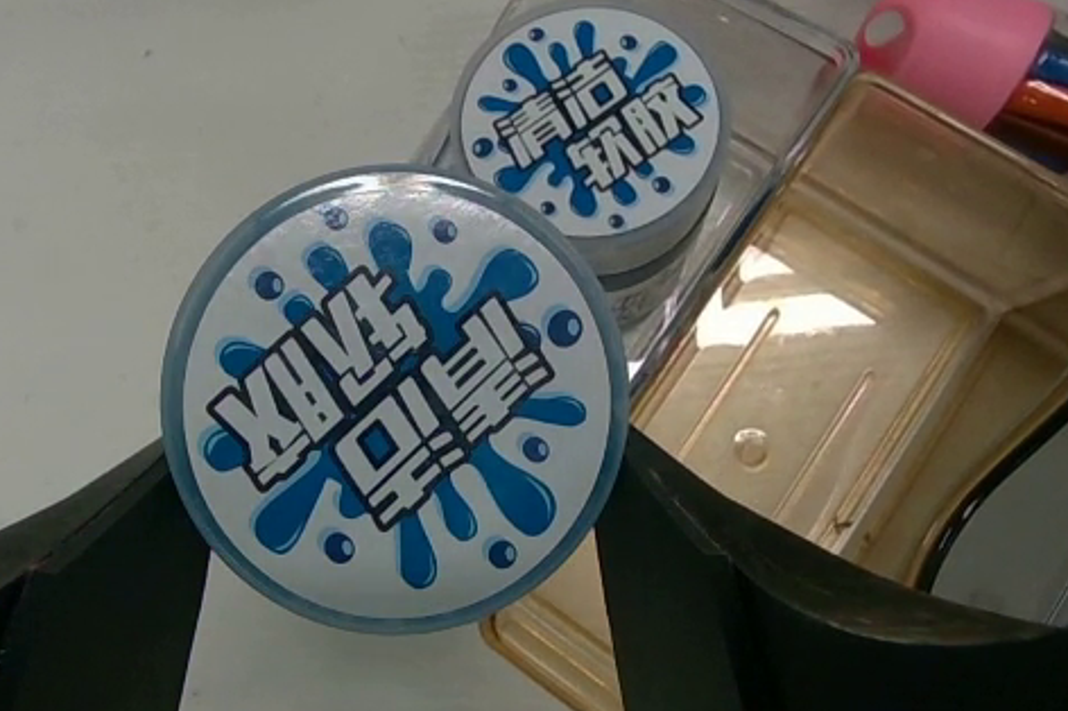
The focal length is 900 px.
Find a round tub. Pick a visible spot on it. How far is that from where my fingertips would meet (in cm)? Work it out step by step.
Where the fingertips would meet: pixel (405, 441), depth ≈ 14.9 cm
Round tub: pixel (394, 401), depth ≈ 12.0 cm
Forward = object depth - fingertip depth = 12.0 - 14.9 = -2.9 cm
Right of the fingertips ≈ 0.0 cm
Down from the fingertips ≈ -0.9 cm
Straight-line distance = √(forward² + right² + down²) = √((-2.9)² + 0.0² + (-0.9)²) = 3.0 cm
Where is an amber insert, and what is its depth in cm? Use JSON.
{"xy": [883, 297], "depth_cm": 26.3}
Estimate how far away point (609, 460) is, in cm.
12.1
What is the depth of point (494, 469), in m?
0.119
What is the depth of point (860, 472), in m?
0.254
